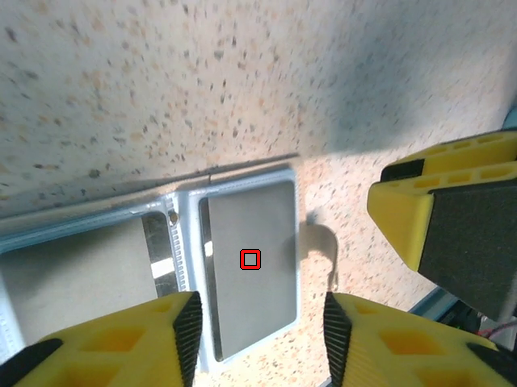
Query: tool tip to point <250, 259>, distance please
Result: 2.7 inches.
